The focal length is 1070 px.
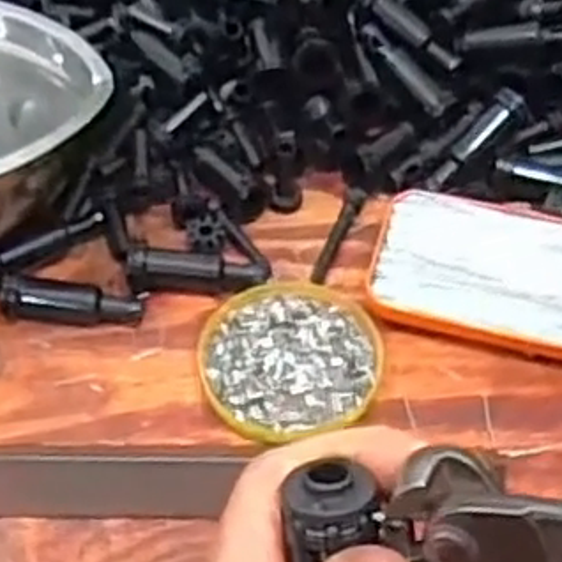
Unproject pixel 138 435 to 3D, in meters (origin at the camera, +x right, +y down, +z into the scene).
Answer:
(-0.065, 0.070, 0.484)

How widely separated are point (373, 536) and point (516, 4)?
46.1 centimetres

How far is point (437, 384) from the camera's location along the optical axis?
1.636 ft

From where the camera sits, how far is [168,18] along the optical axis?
0.61 m

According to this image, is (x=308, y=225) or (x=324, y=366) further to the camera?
(x=308, y=225)

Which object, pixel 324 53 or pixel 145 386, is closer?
pixel 145 386

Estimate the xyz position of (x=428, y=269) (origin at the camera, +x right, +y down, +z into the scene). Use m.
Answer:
(0.072, -0.005, 0.521)

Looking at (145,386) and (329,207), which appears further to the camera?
(329,207)

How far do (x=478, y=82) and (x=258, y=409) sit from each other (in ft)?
0.80

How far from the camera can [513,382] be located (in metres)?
0.50

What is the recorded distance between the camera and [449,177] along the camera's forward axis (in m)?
0.56

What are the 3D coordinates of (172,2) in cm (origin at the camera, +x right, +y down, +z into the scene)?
(-6.1, -15.6, 61.8)

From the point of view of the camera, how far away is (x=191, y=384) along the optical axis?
0.50 meters

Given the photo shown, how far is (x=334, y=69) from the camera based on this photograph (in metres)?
0.58

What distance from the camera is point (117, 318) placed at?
1.716ft

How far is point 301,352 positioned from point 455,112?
165 millimetres

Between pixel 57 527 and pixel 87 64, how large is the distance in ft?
0.75

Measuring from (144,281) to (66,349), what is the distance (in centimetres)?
4.9

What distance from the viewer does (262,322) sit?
512 millimetres

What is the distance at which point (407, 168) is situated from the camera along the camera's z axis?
570 mm

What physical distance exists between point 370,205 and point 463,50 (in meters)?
0.10
